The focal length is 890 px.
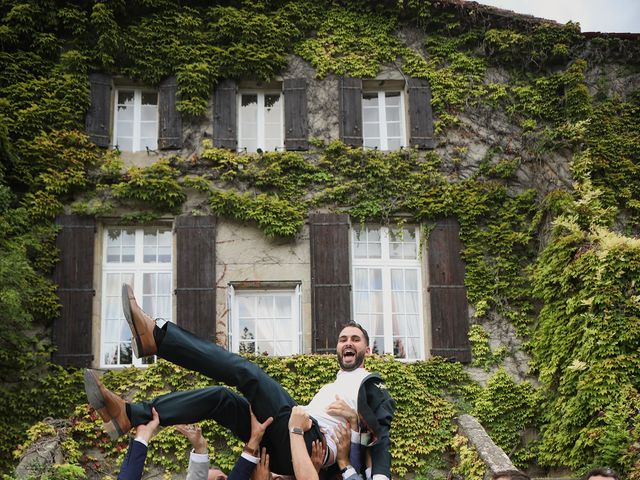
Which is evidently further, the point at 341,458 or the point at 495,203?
the point at 495,203

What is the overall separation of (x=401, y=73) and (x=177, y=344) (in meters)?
8.95

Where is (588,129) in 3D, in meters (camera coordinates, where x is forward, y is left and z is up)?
(13.30, -4.01, 1.65)

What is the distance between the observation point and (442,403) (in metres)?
12.1

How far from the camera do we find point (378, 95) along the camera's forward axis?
551 inches

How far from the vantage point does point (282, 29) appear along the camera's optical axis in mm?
13516

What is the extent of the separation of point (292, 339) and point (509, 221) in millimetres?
3631

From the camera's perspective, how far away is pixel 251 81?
13.6 metres

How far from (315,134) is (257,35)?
1.75 metres

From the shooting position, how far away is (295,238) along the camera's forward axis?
42.1 ft

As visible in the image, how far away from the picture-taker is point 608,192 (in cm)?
1294

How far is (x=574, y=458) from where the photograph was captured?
11000mm

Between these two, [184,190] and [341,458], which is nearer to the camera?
[341,458]

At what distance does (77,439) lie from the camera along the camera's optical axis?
452 inches

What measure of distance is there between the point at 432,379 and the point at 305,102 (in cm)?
451

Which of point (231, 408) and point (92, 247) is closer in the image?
point (231, 408)

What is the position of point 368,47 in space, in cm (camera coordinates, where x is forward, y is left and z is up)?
(1379, -75, 298)

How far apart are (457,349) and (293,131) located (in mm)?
3996

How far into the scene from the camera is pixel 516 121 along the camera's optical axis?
45.3ft

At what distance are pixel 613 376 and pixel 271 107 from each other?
6.43m

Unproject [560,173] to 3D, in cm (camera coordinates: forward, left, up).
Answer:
(1319, -356, 98)
